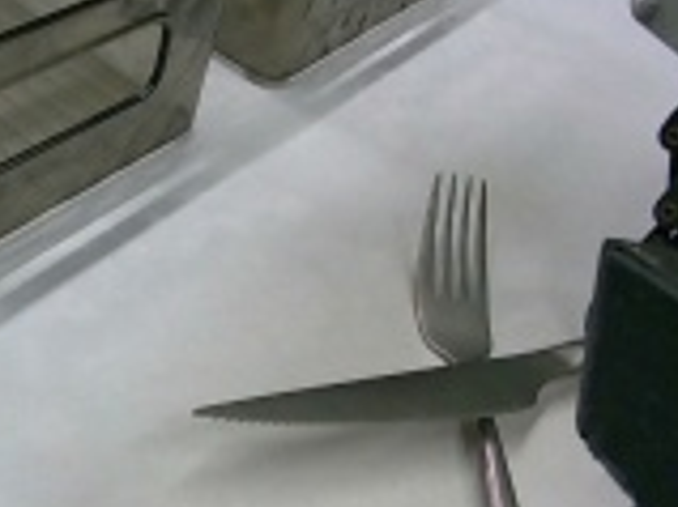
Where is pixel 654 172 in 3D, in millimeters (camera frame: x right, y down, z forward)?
(124, -33, 399)

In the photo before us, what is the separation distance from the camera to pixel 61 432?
23.0cm

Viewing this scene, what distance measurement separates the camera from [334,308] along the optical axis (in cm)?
29.1

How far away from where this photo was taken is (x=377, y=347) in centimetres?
28.5

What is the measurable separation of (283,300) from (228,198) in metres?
0.05

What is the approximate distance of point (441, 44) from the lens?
430 mm

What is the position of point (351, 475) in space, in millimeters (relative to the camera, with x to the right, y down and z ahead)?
(2, 58, 250)

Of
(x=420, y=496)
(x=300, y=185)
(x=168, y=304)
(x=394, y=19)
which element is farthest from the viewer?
(x=394, y=19)

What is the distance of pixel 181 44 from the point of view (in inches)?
11.31

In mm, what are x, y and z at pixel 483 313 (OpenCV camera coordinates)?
(44, 19, 307)

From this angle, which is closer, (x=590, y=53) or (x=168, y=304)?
(x=168, y=304)

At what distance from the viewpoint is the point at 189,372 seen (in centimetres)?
25.6

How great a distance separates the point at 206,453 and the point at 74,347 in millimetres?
48

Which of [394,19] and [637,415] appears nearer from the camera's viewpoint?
[637,415]

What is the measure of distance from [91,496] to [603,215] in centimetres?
22.8

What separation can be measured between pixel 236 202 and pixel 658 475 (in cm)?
23.4

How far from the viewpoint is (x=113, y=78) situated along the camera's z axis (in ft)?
1.10

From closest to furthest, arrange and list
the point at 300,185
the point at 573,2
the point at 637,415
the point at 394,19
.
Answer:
the point at 637,415 → the point at 300,185 → the point at 394,19 → the point at 573,2

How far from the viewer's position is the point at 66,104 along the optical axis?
0.32 m

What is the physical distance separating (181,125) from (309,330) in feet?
0.30

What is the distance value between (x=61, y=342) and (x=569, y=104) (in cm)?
25.9

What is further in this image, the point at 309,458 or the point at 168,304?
the point at 168,304

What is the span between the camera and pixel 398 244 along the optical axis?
323 millimetres
